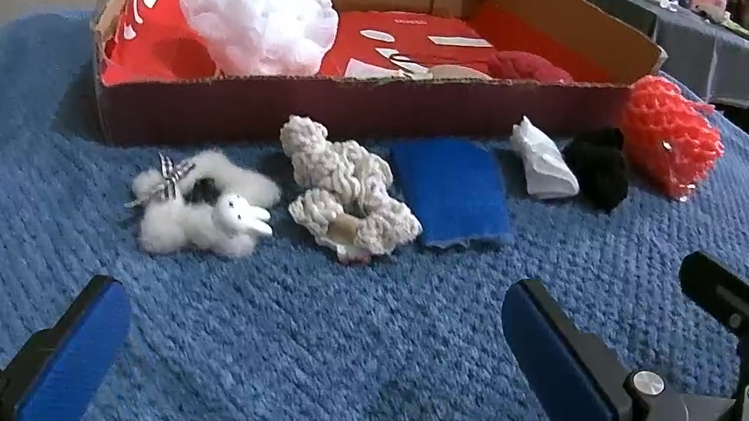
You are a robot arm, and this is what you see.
Operator: Turning the photo upside down by flipping it top to bottom, on which side would the white fluffy toy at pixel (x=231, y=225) appear, right or left? Answer in JSON.
Robot: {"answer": "left"}
Operator: To move the white fluffy toy farther from the frame's centre, would a left or right pan of the camera help? Answer in JSON.
Robot: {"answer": "right"}
